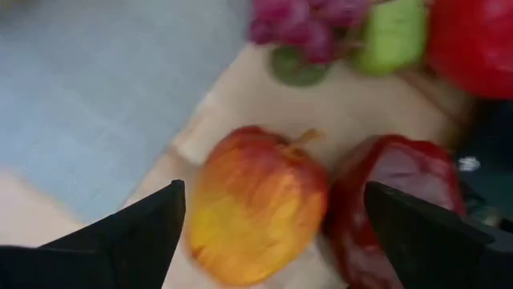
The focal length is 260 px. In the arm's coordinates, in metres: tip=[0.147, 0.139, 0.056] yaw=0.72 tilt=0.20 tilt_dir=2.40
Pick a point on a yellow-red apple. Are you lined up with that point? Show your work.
Yellow-red apple: pixel (254, 205)
Where the gripper would land: (277, 180)
Gap right in the image ≈ -0.011 m
Gap up in the image ≈ -0.013 m
Image right, in the arm's axes = (cos(yaw), sin(yaw)) = (cos(0.72), sin(0.72)) = (0.752, 0.659)
Image up, in the arm's axes = (-sin(yaw), cos(yaw)) = (-0.659, 0.752)
Move = gap right × image right + gap up × image up = -0.011 × (0.752, 0.659) + (-0.013) × (-0.659, 0.752) = (0.000, -0.017) m
New position = tip + move = (0.147, 0.139) + (0.000, -0.017) = (0.147, 0.122) m
Distance to move = √(0.000² + (-0.017)²) = 0.017 m
Lined up (within 0.02 m)? 0.017 < 0.02, so yes
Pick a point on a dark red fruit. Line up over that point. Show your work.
Dark red fruit: pixel (410, 170)
Where the gripper would land: (277, 180)
Gap right in the image ≈ 0.071 m
Gap up in the image ≈ 0.002 m
Image right, in the arm's axes = (cos(yaw), sin(yaw)) = (cos(0.72), sin(0.72)) = (0.752, 0.659)
Image up, in the arm's axes = (-sin(yaw), cos(yaw)) = (-0.659, 0.752)
Move = gap right × image right + gap up × image up = 0.071 × (0.752, 0.659) + 0.002 × (-0.659, 0.752) = (0.052, 0.048) m
New position = tip + move = (0.147, 0.139) + (0.052, 0.048) = (0.199, 0.187) m
Distance to move = √(0.052² + 0.048²) = 0.071 m
Lined up before moving (within 0.02 m)? 0.071 ≥ 0.02, so no
